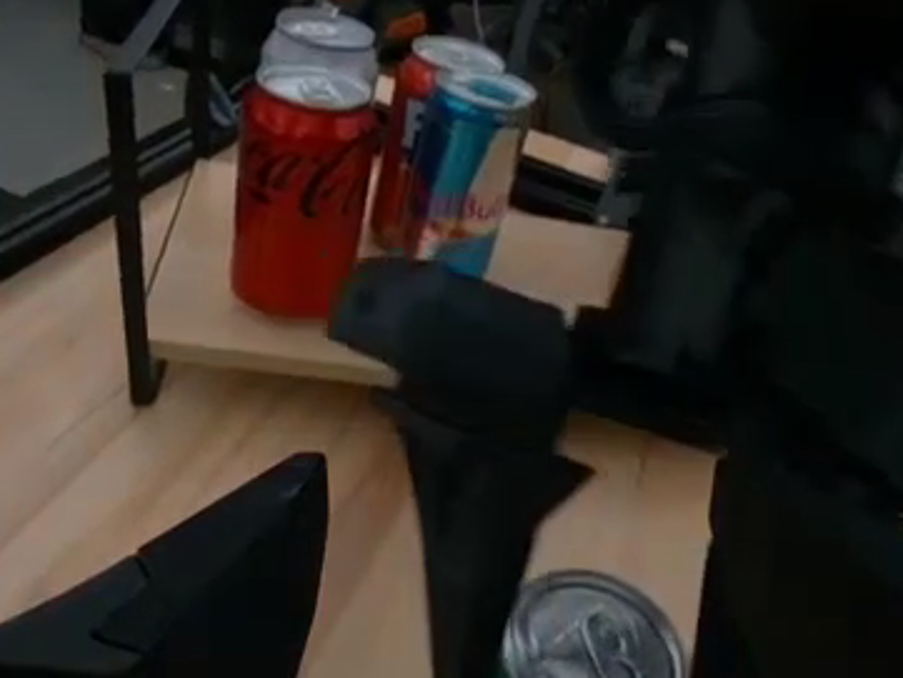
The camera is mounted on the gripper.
Query: Suppose a light puff of air blows the blue energy-drink can seen at 479,108 slightly toward the camera's right. Do the blue energy-drink can seen at 479,108 and the silver can seen at 323,38 end up closer together or further apart?
[1] closer together [2] further apart
Result: 2
Query: If someone pokes the right side of the red cola can seen at 306,151 from the camera's perspective, does it slide closer or farther with respect to the blue energy-drink can seen at 479,108?
[1] farther [2] closer
Result: 1
Query: If this photo were flipped horizontally, which side would the red cola can seen at 306,151 be on, left or right?
[1] right [2] left
Result: 1
